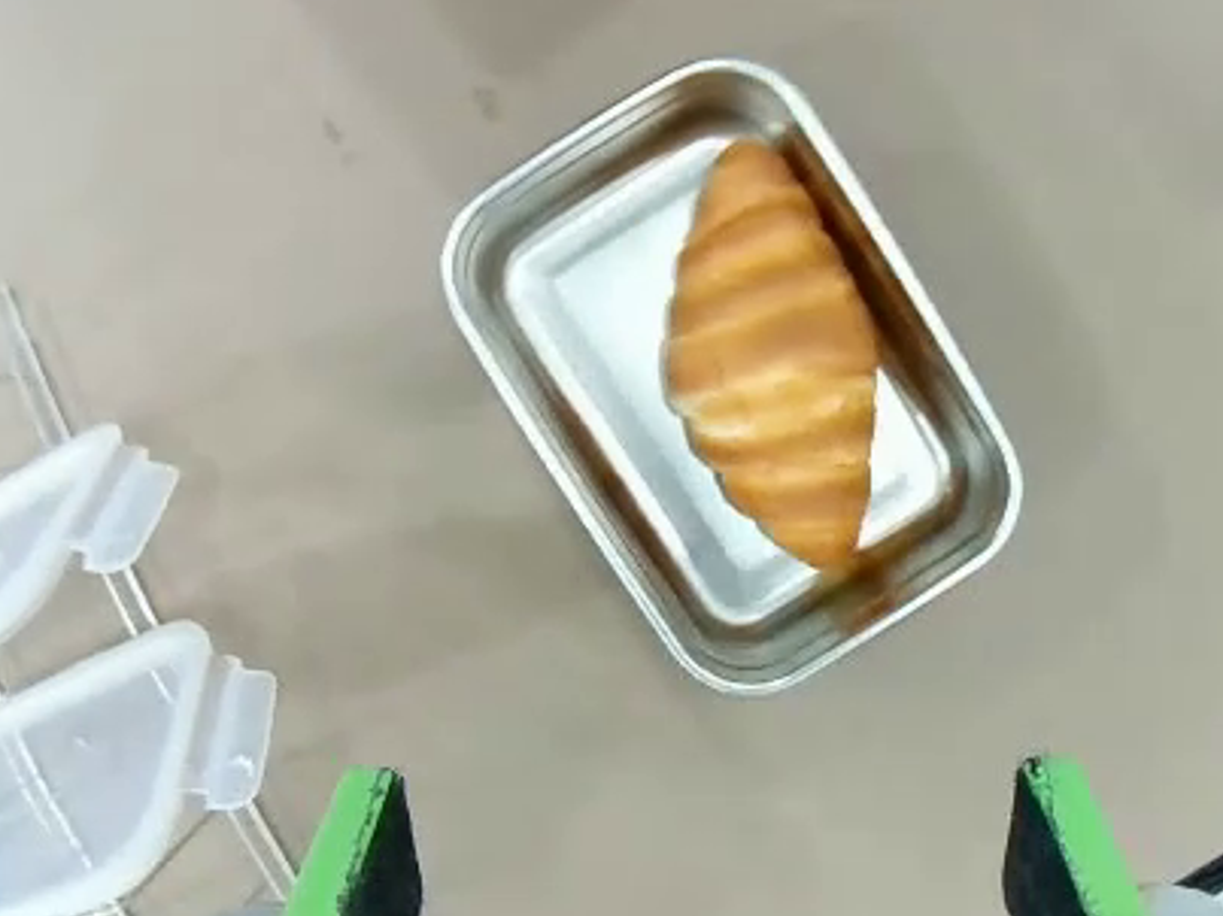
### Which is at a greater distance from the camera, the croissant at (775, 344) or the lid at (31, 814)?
the lid

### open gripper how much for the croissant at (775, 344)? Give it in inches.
around 2.7 inches

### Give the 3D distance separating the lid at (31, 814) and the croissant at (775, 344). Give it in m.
around 0.366 meters

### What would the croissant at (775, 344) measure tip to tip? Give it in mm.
around 123 millimeters

